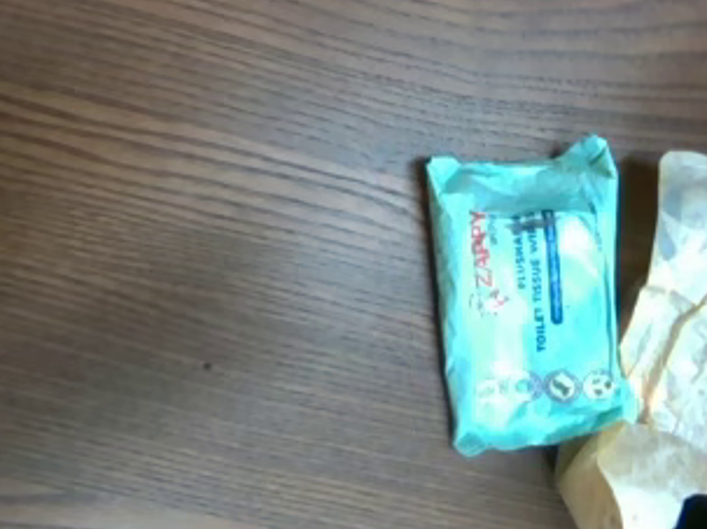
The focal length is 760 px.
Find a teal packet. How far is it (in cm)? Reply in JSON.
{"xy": [523, 215], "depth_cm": 30.6}
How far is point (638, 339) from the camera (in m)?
0.32
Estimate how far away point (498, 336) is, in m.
0.31
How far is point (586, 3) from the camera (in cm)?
32.7
